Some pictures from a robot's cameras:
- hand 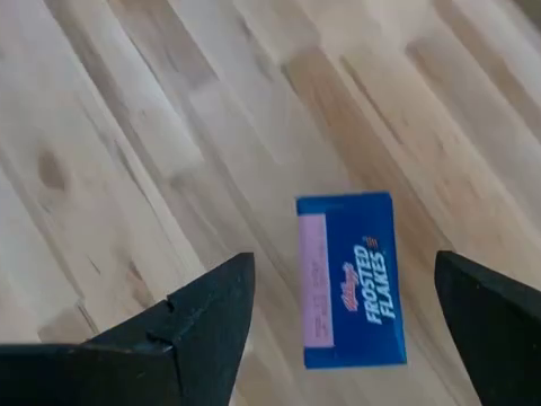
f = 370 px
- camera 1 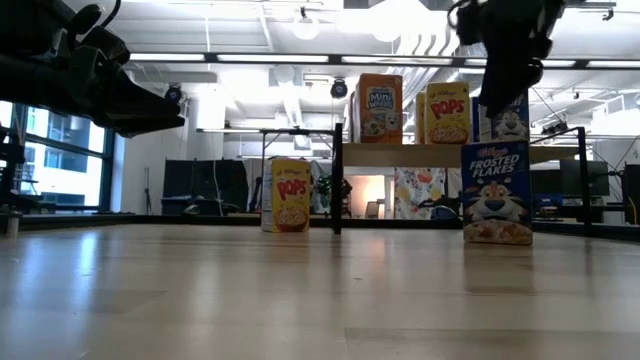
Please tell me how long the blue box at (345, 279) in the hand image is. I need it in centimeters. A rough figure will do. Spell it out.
Seven centimetres
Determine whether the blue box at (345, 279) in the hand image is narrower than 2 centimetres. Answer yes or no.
No
